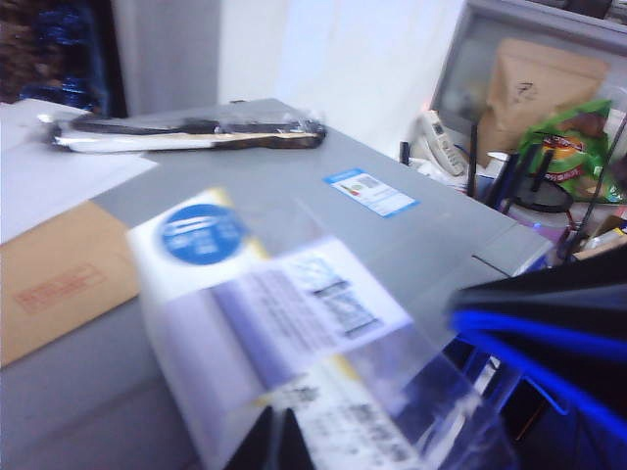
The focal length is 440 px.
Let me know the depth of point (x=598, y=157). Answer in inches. Approx. 33 inches.
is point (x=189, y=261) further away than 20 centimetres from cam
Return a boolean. False
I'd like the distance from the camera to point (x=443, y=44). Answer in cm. Approx. 91 centimetres.
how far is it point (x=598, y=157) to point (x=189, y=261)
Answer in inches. Approx. 35 inches.
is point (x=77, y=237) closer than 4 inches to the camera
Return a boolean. False
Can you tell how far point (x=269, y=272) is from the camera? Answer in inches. Approx. 6 inches.
